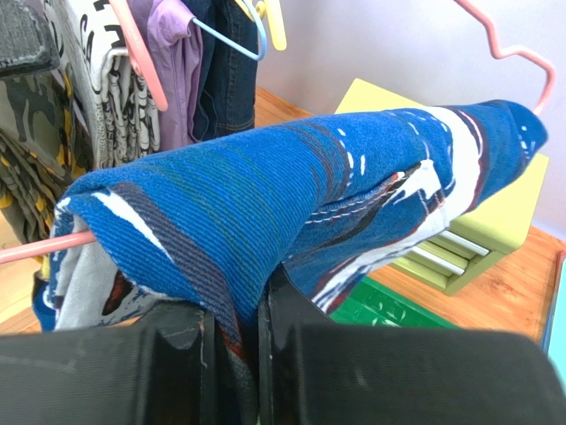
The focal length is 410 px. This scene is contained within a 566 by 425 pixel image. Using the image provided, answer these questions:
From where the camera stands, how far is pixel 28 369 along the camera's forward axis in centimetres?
3.1

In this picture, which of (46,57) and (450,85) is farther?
(450,85)

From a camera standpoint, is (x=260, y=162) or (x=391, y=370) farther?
(x=260, y=162)

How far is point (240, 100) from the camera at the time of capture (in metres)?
0.499

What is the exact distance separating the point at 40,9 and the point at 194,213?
61.7cm

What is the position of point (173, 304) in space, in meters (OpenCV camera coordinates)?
(-0.025, 0.021, 0.089)

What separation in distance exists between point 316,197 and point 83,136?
1.472ft

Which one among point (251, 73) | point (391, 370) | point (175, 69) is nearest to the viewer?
point (391, 370)

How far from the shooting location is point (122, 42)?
0.325m

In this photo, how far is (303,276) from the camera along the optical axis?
0.142 meters

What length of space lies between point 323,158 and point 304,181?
13mm

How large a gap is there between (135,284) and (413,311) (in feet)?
1.830

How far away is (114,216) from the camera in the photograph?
0.273ft

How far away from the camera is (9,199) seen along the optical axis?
381 mm

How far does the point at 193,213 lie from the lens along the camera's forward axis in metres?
0.087

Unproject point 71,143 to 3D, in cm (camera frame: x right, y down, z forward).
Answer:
(-24.5, -8.0, 44.8)

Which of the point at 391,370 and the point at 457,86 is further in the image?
the point at 457,86

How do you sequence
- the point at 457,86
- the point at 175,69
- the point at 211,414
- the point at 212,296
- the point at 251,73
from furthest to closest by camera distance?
the point at 457,86
the point at 251,73
the point at 175,69
the point at 212,296
the point at 211,414

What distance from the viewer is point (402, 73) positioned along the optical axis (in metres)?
0.696

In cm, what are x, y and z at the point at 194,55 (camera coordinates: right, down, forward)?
(-8.5, -14.9, 37.9)

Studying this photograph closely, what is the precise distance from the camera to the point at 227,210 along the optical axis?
91 millimetres

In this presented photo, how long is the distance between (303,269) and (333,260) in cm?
1.4
